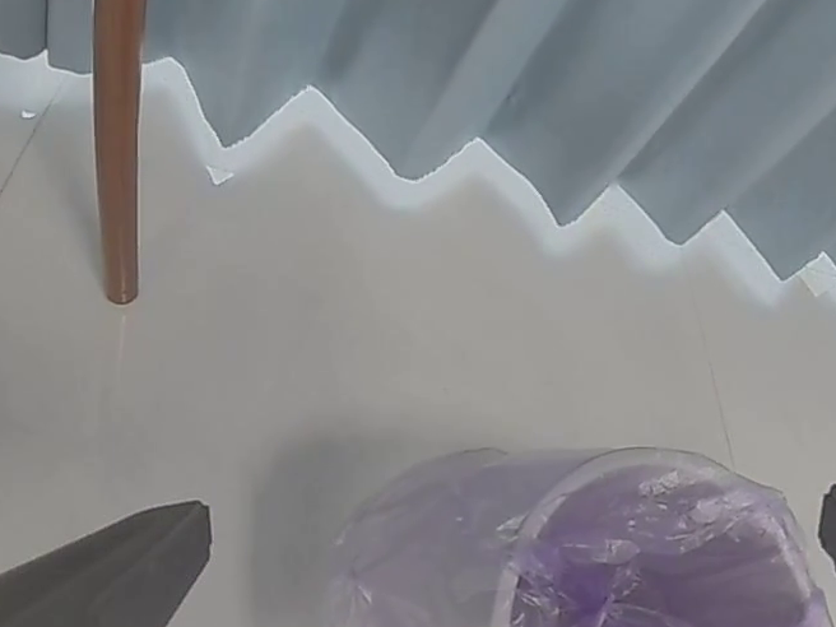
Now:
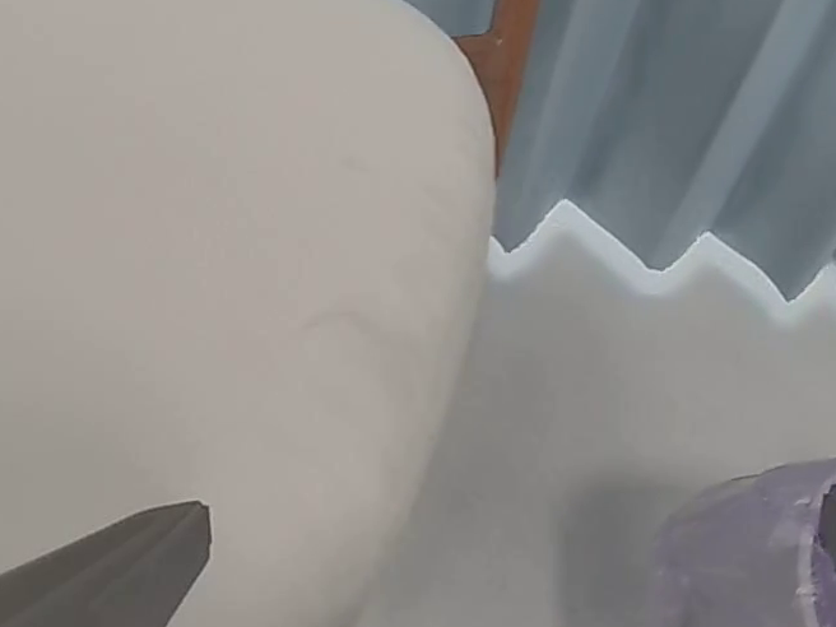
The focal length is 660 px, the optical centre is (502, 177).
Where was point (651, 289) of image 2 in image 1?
[403, 202]
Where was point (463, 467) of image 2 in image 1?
[141, 413]
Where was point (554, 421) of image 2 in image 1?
[261, 357]
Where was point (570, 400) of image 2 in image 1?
[283, 332]
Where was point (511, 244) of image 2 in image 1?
[231, 136]
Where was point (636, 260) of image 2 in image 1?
[386, 166]
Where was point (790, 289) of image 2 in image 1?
[565, 212]
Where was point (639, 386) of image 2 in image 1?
[371, 317]
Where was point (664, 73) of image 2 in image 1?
out of view
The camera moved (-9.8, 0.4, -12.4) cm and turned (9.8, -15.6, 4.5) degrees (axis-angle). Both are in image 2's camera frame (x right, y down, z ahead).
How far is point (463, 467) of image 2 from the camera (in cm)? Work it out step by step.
Match in image 1: (141, 413)
Lens distortion: too large to triangulate
Estimated depth ≈ 60.5 cm
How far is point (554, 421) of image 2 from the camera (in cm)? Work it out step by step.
Match in image 1: (261, 357)
Lens distortion: too large to triangulate
Estimated depth ≈ 66.4 cm
